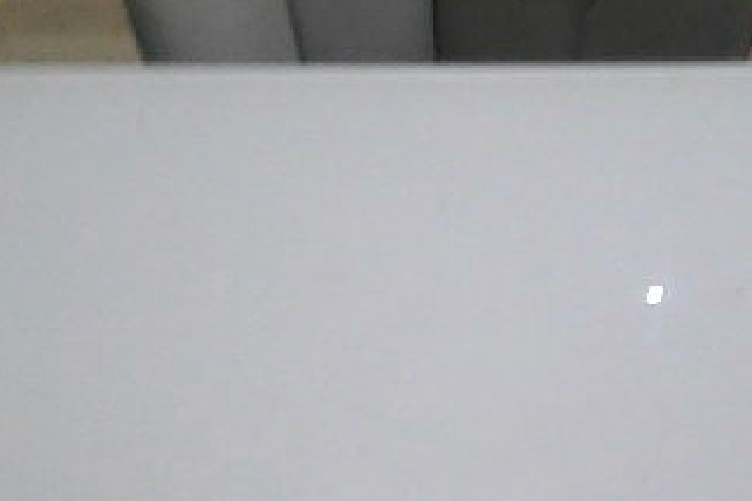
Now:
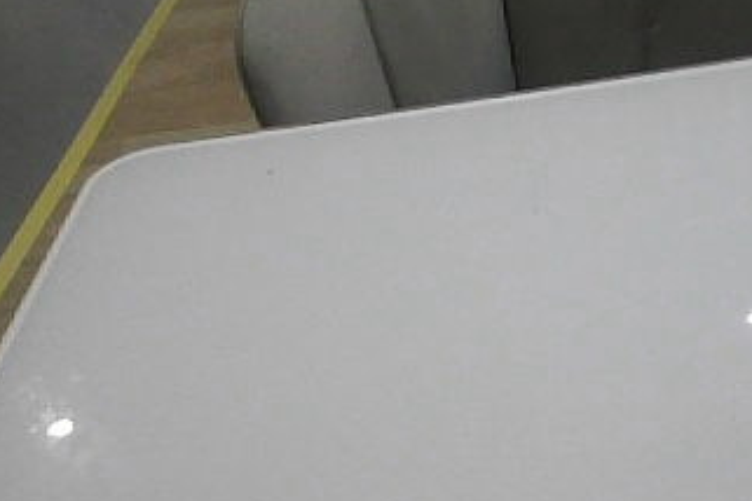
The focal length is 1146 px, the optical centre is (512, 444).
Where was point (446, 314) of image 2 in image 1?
[325, 320]
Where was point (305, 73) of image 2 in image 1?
[199, 6]
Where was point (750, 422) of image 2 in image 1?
[659, 499]
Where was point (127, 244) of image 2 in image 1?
out of view
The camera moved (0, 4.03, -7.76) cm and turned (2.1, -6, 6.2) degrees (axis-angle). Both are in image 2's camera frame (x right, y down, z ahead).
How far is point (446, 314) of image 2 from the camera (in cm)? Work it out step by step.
Same point in image 1: (325, 320)
Lens distortion: small
Corrected for the turn = (325, 320) rotated by (-2.1, 6, -6.2) degrees = (437, 378)
Shift in y = 378 - 314 = 64 px
Pixels from centre = 378 - 444 = -66 px
Depth = (focal length · move down - pixels from centre · move ahead) / shift = (1146 · 4.03 - (-66) · (-7.76)) / 64 = (4618.38 - 512.16) / 64 = 4106.22 / 64 = 64.2 cm
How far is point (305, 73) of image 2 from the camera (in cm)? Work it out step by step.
Same point in image 1: (199, 6)
Lens distortion: small
Corrected for the turn = (199, 6) rotated by (-2.1, 6, -6.2) degrees = (287, 92)
Shift in y = 92 - 73 = 19 px
Pixels from centre = 92 - 444 = -352 px
Depth = (focal length · move down - pixels from centre · move ahead) / shift = (1146 · 4.03 - (-352) · (-7.76)) / 19 = (4618.38 - 2731.52) / 19 = 1886.86 / 19 = 99.3 cm
